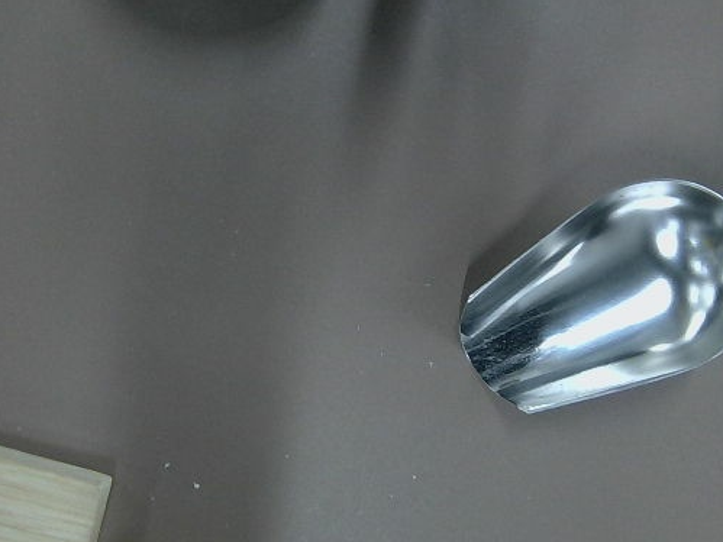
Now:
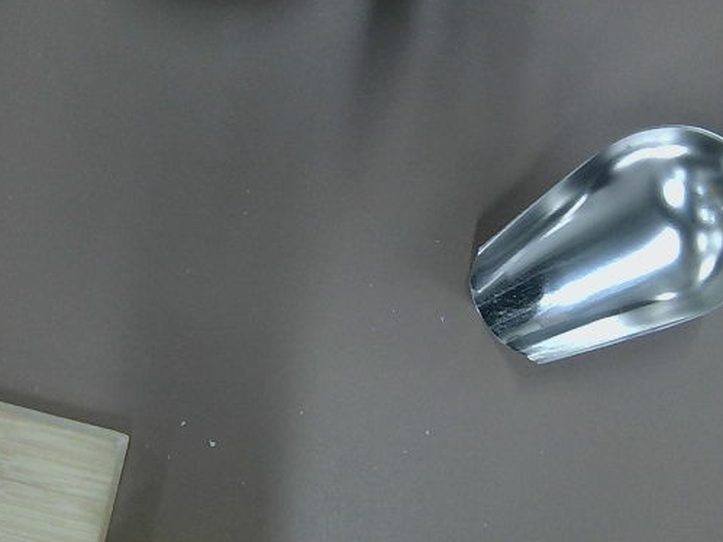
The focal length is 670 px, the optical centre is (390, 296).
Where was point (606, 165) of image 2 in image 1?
[602, 214]
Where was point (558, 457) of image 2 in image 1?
[546, 504]
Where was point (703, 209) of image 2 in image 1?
[696, 260]
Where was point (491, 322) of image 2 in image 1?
[481, 368]
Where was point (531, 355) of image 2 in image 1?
[520, 404]
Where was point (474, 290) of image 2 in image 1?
[465, 336]
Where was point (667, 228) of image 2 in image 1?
[659, 278]
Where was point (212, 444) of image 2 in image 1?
[196, 486]
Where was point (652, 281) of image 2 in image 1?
[644, 332]
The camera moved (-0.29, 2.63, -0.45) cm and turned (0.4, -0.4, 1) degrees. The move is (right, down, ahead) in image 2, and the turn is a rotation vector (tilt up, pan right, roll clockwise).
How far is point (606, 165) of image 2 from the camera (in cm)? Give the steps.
In image 1: (602, 214)
Lens distortion: small
Without the rotation = (602, 214) rotated by (-0.4, 0.4, -1) degrees = (606, 215)
Shift in y = 215 - 165 = 50 px
Pixels from centre = 215 - 296 = -81 px
Depth = (focal length * move down - pixels from centre * move ahead) / shift = (670 * 2.63 - (-81) * (-0.45)) / 50 = (1762.1 - 36.45) / 50 = 1725.65 / 50 = 34.5 cm
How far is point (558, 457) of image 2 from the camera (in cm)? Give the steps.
In image 1: (546, 504)
Lens distortion: small
Without the rotation = (546, 504) rotated by (-0.4, 0.4, -1) degrees = (555, 507)
Shift in y = 507 - 457 = 50 px
Pixels from centre = 507 - 296 = 211 px
Depth = (focal length * move down - pixels from centre * move ahead) / shift = (670 * 2.63 - 211 * (-0.45)) / 50 = (1762.1 - (-94.95)) / 50 = 1857.05 / 50 = 37.1 cm
